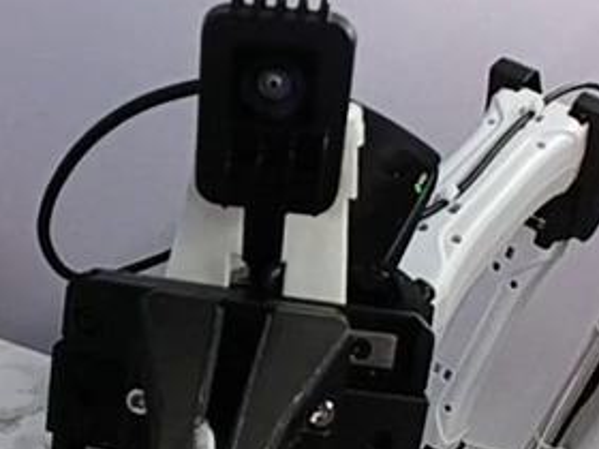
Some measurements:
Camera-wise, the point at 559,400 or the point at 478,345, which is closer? the point at 478,345
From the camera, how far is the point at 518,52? 69.8 centimeters
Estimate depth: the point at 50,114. 71.8 centimeters
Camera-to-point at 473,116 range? 71.9 centimeters
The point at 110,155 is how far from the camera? 73.3 centimeters
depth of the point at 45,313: 79.1 centimeters
